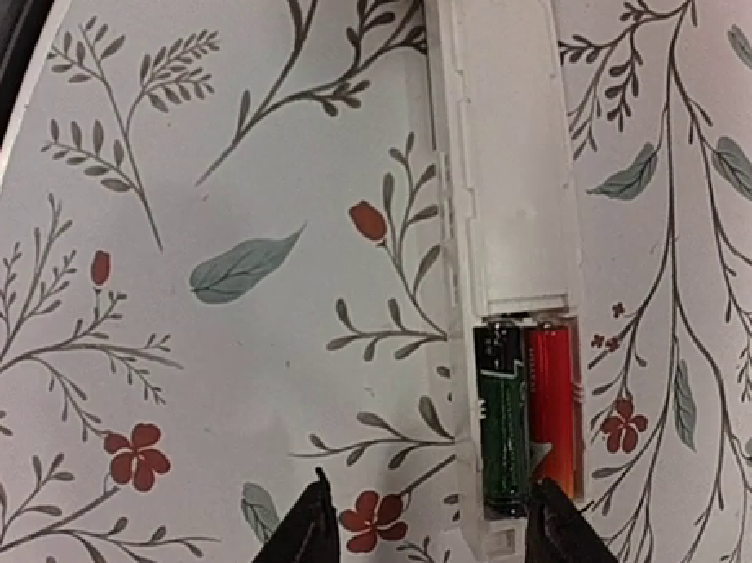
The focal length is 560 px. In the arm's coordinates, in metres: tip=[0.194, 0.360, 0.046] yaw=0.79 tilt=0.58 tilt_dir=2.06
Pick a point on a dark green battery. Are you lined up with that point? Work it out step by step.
Dark green battery: at (498, 340)
Where the gripper would land: (399, 444)
Offset right in the image ≈ 0.019 m
Offset up in the image ≈ 0.029 m
Image right, in the arm's axes = (cos(yaw), sin(yaw)) = (cos(0.79), sin(0.79)) = (0.704, 0.710)
Image up, in the arm's axes = (-sin(yaw), cos(yaw)) = (-0.710, 0.704)
Move = offset right · image right + offset up · image up = 0.019 · (0.704, 0.710) + 0.029 · (-0.710, 0.704) = (-0.007, 0.034) m
New position = tip + move = (0.194, 0.360) + (-0.007, 0.034) = (0.187, 0.394) m
Length of the move = √((-0.007)² + 0.034²) = 0.035 m
Lined up (within 0.02 m)? 0.035 ≥ 0.02, so no
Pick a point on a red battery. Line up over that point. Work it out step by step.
Red battery: at (548, 343)
Where the gripper would land: (399, 444)
Offset right in the image ≈ 0.031 m
Offset up in the image ≈ 0.027 m
Image right, in the arm's axes = (cos(yaw), sin(yaw)) = (cos(0.79), sin(0.79)) = (0.704, 0.710)
Image up, in the arm's axes = (-sin(yaw), cos(yaw)) = (-0.710, 0.704)
Move = offset right · image right + offset up · image up = 0.031 · (0.704, 0.710) + 0.027 · (-0.710, 0.704) = (0.003, 0.041) m
New position = tip + move = (0.194, 0.360) + (0.003, 0.041) = (0.197, 0.401) m
Length of the move = √(0.003² + 0.041²) = 0.041 m
Lined up already (within 0.02 m)? 0.041 ≥ 0.02, so no
